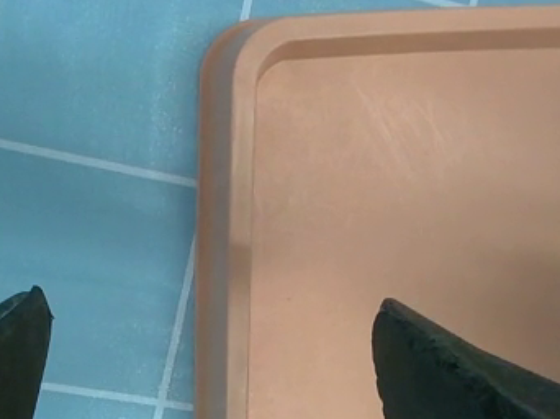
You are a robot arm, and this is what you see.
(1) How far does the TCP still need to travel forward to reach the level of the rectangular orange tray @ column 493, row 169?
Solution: I'd say 8.1 cm.
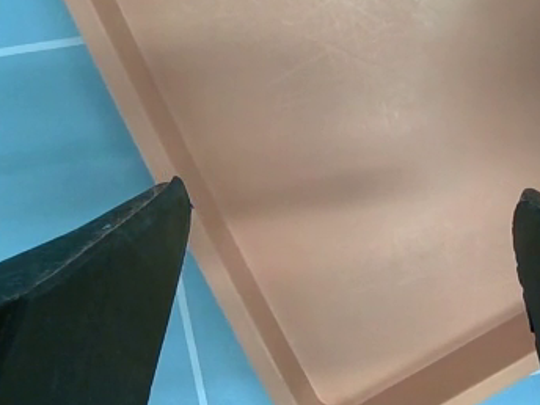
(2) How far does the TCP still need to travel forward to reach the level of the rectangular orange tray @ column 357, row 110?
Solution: I'd say 6.3 cm.
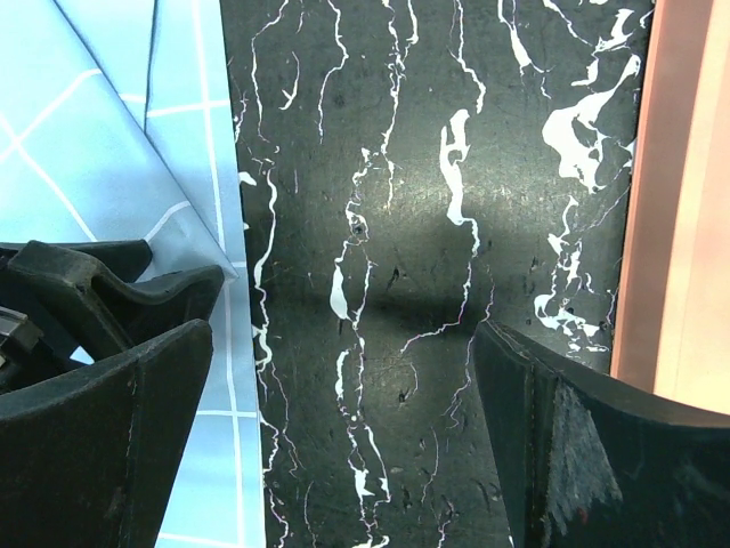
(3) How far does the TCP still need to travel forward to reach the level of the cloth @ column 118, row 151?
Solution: I'd say 12.1 cm.
